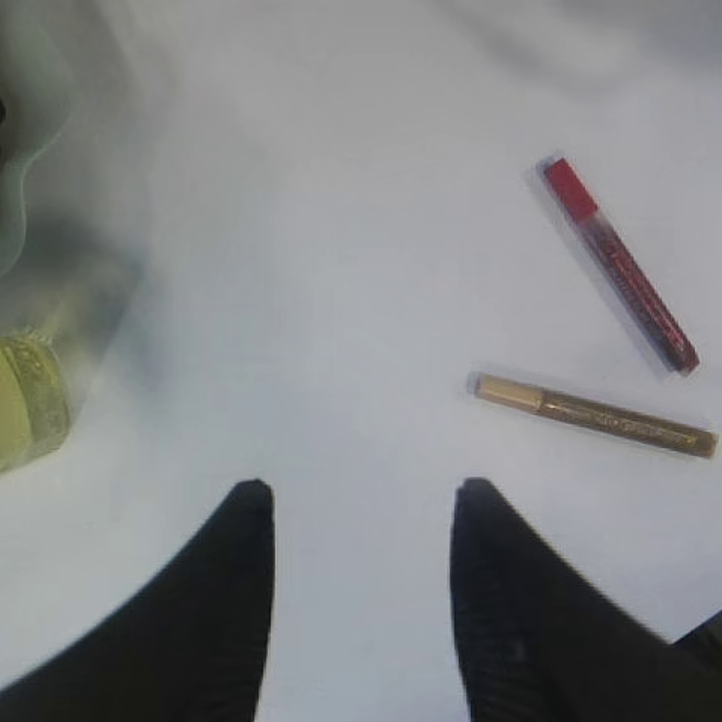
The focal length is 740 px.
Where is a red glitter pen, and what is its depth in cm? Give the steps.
Pixel: (597, 233)
Edge pixels: (550, 162), (689, 371)
Size in the image = √((689 - 550)² + (371 - 162)²) = 251 px
True size ≈ 13.0 cm
Distance from the camera = focal length × true size / size in the image = 740 × 13.0 / 251 = 38.3 cm
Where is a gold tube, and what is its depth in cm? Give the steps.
Pixel: (561, 406)
Edge pixels: (476, 385), (715, 447)
Size in the image = √((715 - 476)² + (447 - 385)²) = 247 px
True size ≈ 12.8 cm
Distance from the camera = focal length × true size / size in the image = 740 × 12.8 / 247 = 38.3 cm
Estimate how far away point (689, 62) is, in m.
0.399
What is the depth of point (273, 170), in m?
0.378
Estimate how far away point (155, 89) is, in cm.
37.5
